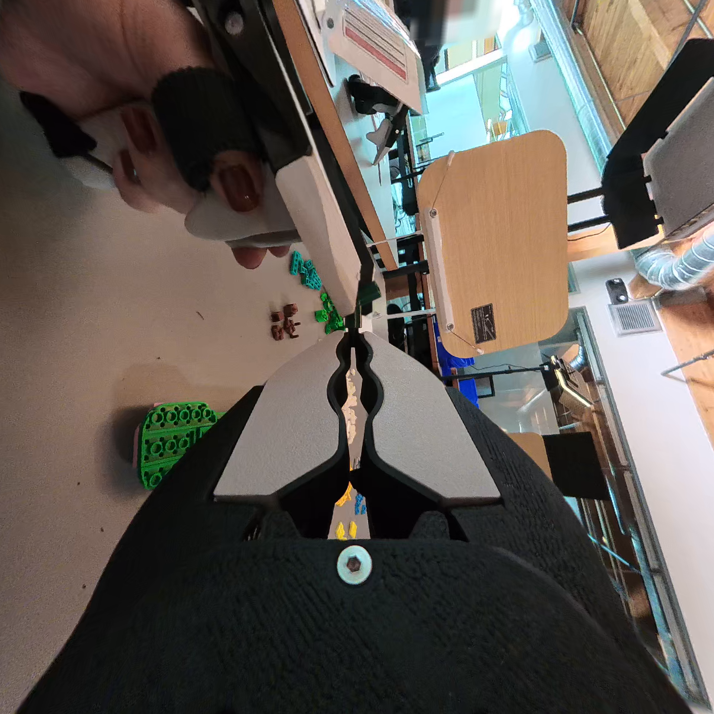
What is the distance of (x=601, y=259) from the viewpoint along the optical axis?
366.4 centimetres

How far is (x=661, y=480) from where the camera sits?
2958 mm

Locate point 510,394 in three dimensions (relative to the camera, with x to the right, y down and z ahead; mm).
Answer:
(1920, 468, 3749)

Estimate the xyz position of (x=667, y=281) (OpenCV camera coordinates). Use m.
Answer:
(2.633, -0.638, 2.539)

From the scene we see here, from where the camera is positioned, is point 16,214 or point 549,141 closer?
point 16,214

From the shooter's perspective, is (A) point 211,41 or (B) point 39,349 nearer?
(A) point 211,41

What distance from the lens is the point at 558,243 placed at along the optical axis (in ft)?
1.670

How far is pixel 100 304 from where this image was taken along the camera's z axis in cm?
15.7

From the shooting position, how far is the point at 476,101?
448.5cm

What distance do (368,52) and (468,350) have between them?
51.1 cm

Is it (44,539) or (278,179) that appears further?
(44,539)

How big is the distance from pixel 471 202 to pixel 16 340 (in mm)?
543

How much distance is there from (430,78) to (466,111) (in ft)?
5.705

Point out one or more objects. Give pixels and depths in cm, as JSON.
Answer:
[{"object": "thin dark green plate", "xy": [353, 318], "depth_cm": 12.8}, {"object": "bright green studded plate", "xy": [174, 436], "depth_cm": 17.2}]

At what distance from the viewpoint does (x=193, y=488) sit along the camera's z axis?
0.217ft

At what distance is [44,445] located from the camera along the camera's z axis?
129mm

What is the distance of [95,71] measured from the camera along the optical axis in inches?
4.36
